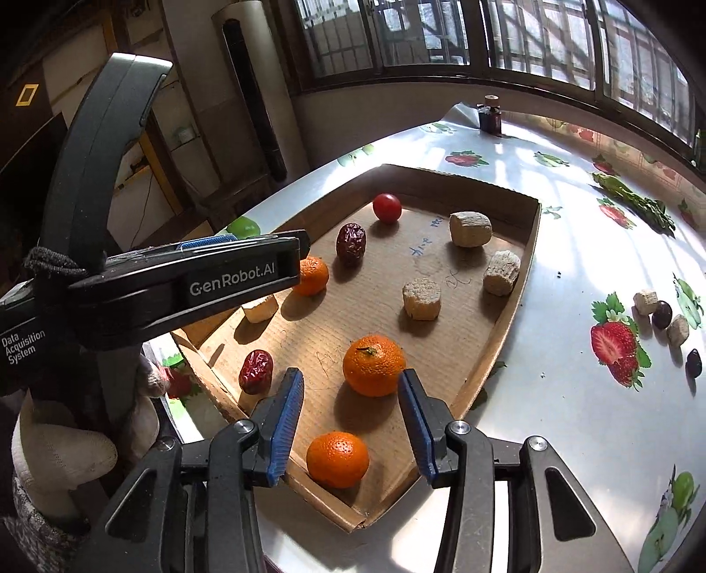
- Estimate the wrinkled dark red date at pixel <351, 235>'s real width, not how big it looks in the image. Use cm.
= 2.5
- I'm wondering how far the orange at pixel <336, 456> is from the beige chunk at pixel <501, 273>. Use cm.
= 15.9
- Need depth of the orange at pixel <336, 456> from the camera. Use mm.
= 113
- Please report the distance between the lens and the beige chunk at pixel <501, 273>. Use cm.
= 17.2
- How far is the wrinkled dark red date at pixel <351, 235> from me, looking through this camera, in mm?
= 229
